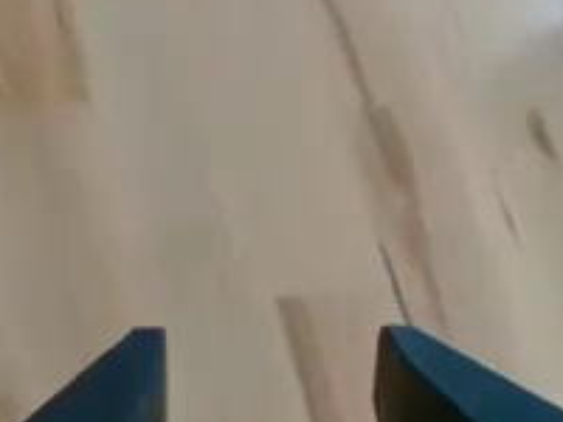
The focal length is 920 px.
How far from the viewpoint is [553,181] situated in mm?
362

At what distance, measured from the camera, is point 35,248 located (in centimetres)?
28.4

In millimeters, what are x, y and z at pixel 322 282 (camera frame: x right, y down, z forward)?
(13, 24, 313)

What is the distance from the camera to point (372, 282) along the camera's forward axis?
1.049 feet

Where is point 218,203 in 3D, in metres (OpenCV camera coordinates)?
(-0.022, -0.002, 0.311)

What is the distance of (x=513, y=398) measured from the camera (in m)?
0.088

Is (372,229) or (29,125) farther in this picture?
(372,229)

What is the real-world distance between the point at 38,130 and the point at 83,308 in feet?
0.204

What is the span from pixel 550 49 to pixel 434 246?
11.0cm

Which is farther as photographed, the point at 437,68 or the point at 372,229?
the point at 437,68

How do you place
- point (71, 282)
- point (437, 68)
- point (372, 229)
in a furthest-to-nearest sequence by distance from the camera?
point (437, 68) > point (372, 229) > point (71, 282)

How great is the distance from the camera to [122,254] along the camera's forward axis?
0.961 ft

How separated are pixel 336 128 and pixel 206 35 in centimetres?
5.8

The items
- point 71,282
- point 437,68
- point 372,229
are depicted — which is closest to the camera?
point 71,282

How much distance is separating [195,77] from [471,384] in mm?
249

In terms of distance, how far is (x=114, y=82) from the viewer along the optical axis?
31.5 cm

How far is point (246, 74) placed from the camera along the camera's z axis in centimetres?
33.4

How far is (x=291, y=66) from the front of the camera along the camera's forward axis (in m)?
0.342

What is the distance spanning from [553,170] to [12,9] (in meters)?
0.211

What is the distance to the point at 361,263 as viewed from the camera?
321mm

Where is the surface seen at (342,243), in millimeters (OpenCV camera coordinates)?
(20, 11, 321)

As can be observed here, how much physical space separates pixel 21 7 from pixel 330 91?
0.379 ft

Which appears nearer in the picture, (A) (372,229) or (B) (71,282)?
(B) (71,282)
